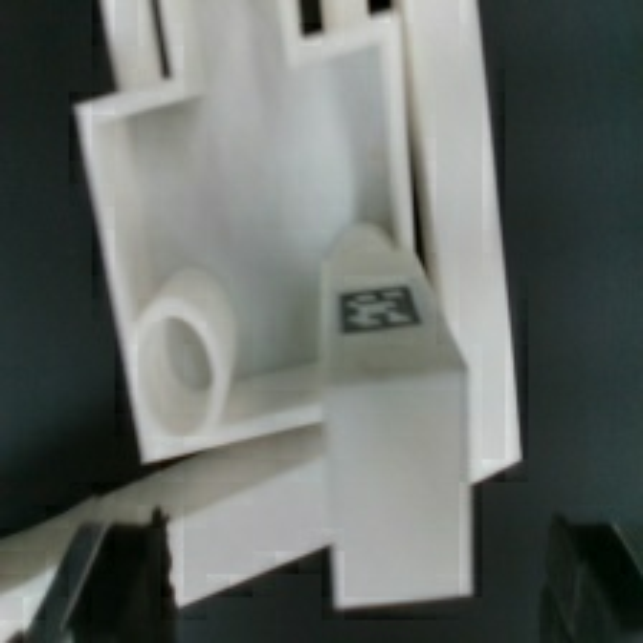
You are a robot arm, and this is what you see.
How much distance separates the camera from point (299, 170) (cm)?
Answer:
Around 17.3 centimeters
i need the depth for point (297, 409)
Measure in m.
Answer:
Around 0.165 meters
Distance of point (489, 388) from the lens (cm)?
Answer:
Around 16.0 centimeters
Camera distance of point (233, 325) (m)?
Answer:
Around 0.181 meters
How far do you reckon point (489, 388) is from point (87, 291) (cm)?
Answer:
Around 15.6 centimeters
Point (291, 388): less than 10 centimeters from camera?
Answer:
No
